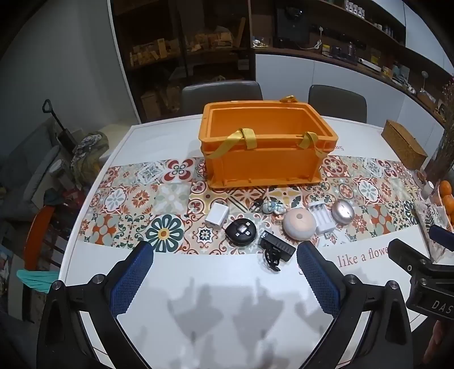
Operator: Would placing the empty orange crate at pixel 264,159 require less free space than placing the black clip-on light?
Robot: no
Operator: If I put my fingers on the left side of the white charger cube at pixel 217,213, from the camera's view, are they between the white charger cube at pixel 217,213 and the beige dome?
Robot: no
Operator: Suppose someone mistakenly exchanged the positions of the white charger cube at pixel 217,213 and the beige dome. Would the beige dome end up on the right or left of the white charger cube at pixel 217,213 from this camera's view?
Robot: left
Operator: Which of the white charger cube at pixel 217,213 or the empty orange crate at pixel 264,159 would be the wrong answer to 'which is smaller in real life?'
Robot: the empty orange crate
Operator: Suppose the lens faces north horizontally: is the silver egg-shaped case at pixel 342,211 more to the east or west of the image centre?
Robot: east
